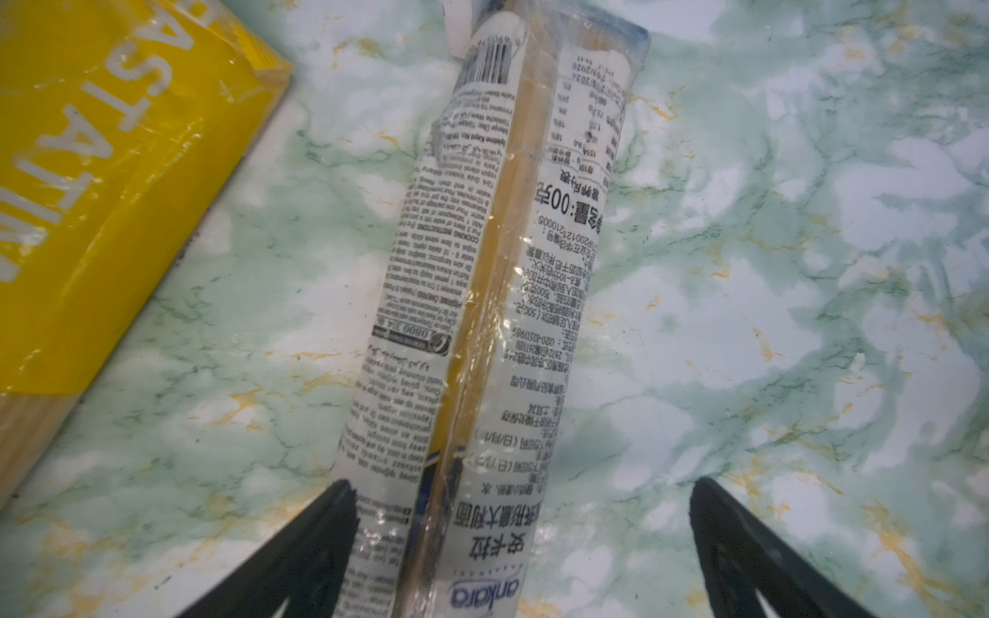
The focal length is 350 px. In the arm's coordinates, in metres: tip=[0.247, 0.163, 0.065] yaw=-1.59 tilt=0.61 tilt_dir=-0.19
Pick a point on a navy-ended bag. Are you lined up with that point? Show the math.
Navy-ended bag: pixel (482, 294)
Spot straight below the gripper: (505, 465)
Gap right in the picture ≈ -0.009 m
Gap up in the picture ≈ 0.055 m
Picture right, in the arm's axes = (cos(yaw), sin(yaw)) = (cos(-1.59), sin(-1.59)) = (-0.019, -1.000)
Picture up, in the arm's axes = (-sin(yaw), cos(yaw)) = (1.000, -0.019)
Move = gap right * picture right + gap up * picture up = -0.009 * (-0.019, -1.000) + 0.055 * (1.000, -0.019) = (0.055, 0.008) m
Goal = tip + move = (0.247, 0.163) + (0.055, 0.008) = (0.302, 0.171) m
Length of the move = sqrt(0.055^2 + 0.008^2) = 0.056 m
Lined up (within 0.02 m)? 0.056 >= 0.02, so no
